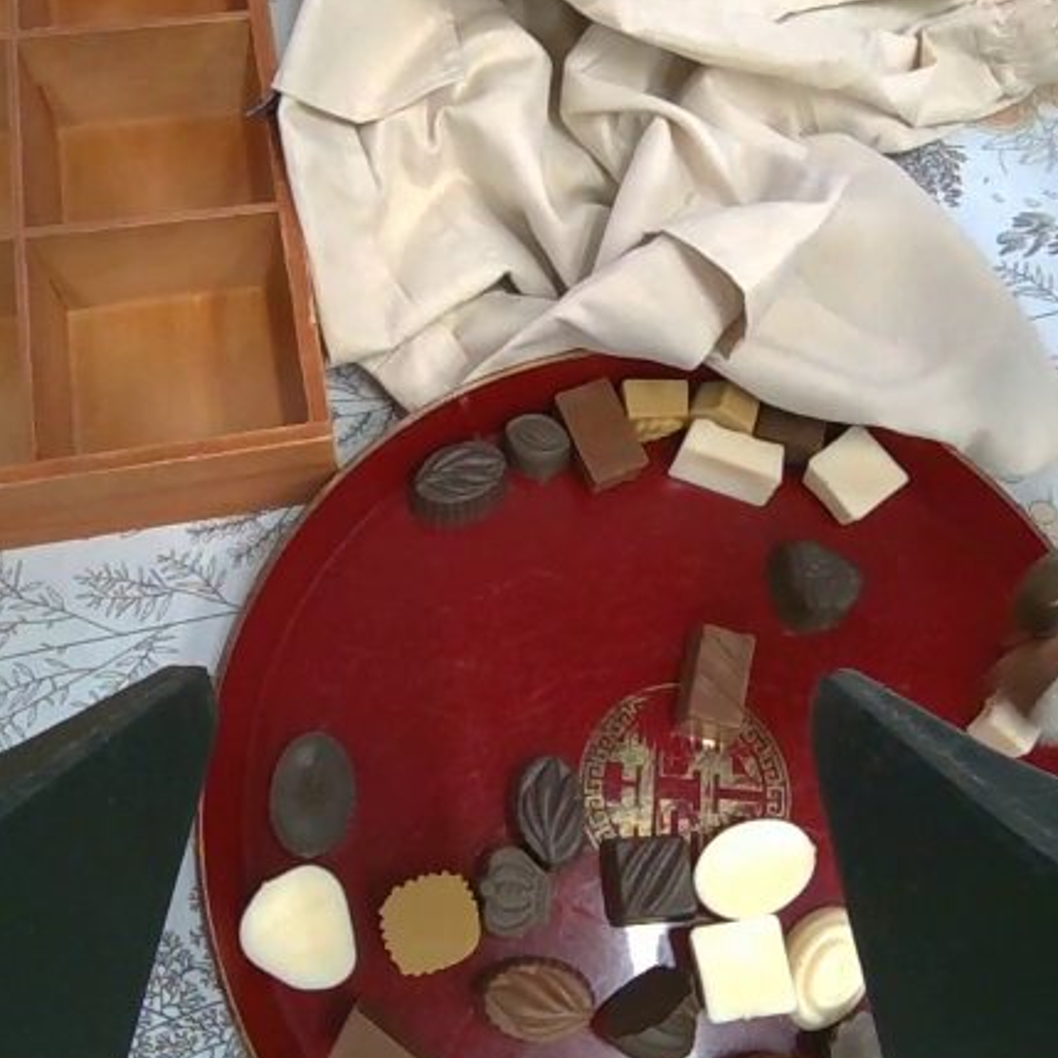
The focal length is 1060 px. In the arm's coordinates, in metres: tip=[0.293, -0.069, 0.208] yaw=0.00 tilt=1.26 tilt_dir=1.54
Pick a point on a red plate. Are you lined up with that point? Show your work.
Red plate: at (474, 644)
Where the gripper would land if it went straight down: (465, 844)
Error right in the image: about 0.001 m
Error up in the image: about 0.064 m
Image right, in the arm's axes = (cos(yaw), sin(yaw)) = (cos(0.00), sin(0.00)) = (1.000, 0.000)
Image up, in the arm's axes = (-sin(yaw), cos(yaw)) = (0.000, 1.000)
Move = error right * image right + error up * image up = 0.001 * (1.000, 0.000) + 0.064 * (0.000, 1.000) = (0.001, 0.064) m
Goal = tip + move = (0.293, -0.069) + (0.001, 0.064) = (0.294, -0.005) m
Length of the move = sqrt(0.001^2 + 0.064^2) = 0.064 m
Lined up (within 0.02 m)? 0.064 >= 0.02, so no
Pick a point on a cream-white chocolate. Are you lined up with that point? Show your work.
Cream-white chocolate: at (852, 472)
Where the gripper would land if it went straight down: (465, 844)
Error right in the image: about 0.131 m
Error up in the image: about 0.126 m
Image right, in the arm's axes = (cos(yaw), sin(yaw)) = (cos(0.00), sin(0.00)) = (1.000, 0.000)
Image up, in the arm's axes = (-sin(yaw), cos(yaw)) = (0.000, 1.000)
Move = error right * image right + error up * image up = 0.131 * (1.000, 0.000) + 0.126 * (0.000, 1.000) = (0.131, 0.126) m
Goal = tip + move = (0.293, -0.069) + (0.131, 0.126) = (0.424, 0.057) m
Length of the move = sqrt(0.131^2 + 0.126^2) = 0.182 m
Lined up (within 0.02 m)? 0.182 >= 0.02, so no
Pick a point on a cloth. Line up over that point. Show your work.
Cloth: at (590, 122)
Where the gripper would land if it went straight down: (465, 844)
Error right in the image: about 0.039 m
Error up in the image: about 0.257 m
Image right, in the arm's axes = (cos(yaw), sin(yaw)) = (cos(0.00), sin(0.00)) = (1.000, 0.000)
Image up, in the arm's axes = (-sin(yaw), cos(yaw)) = (0.000, 1.000)
Move = error right * image right + error up * image up = 0.039 * (1.000, 0.000) + 0.257 * (0.000, 1.000) = (0.039, 0.257) m
Goal = tip + move = (0.293, -0.069) + (0.039, 0.257) = (0.332, 0.188) m
Length of the move = sqrt(0.039^2 + 0.257^2) = 0.260 m
Lined up to begin with (within 0.02 m)? 0.260 >= 0.02, so no
